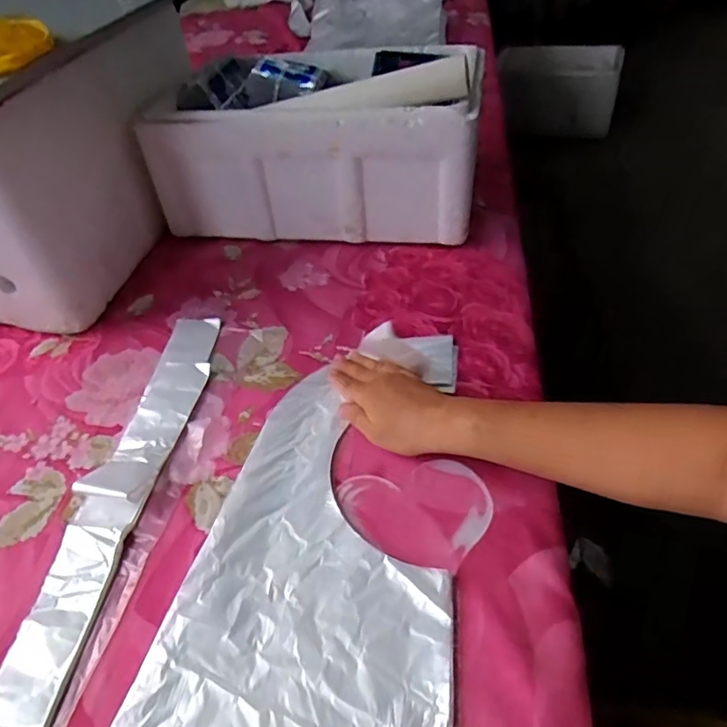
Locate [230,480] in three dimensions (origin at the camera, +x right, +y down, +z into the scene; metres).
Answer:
(-0.115, 0.101, 0.466)

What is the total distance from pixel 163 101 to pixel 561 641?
0.733 metres

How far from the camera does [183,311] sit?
0.641 metres

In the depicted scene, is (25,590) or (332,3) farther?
(332,3)

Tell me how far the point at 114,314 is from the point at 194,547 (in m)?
0.333

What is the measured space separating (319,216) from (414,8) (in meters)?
0.903

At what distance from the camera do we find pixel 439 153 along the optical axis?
615mm

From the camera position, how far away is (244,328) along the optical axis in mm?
607

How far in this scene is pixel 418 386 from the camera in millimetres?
469

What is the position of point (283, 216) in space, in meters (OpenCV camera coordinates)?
(-0.098, -0.178, 0.697)

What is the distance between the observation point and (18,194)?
522 millimetres

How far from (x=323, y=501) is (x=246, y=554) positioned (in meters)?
0.073

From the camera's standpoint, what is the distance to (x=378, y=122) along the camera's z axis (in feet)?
1.995

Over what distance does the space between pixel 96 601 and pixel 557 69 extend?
8.568 ft

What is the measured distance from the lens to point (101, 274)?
0.625m

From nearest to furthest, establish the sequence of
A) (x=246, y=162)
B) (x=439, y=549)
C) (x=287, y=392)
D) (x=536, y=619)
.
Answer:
(x=536, y=619), (x=439, y=549), (x=287, y=392), (x=246, y=162)

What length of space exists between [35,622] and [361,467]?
10.67 inches

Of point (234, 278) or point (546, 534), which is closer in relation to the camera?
point (546, 534)

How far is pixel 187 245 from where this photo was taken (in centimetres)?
72.6

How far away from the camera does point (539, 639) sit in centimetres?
36.0

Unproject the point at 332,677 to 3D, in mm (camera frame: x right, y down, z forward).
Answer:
(-20, 205, 344)

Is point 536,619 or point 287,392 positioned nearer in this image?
point 536,619

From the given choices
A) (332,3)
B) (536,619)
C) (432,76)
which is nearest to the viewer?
(536,619)
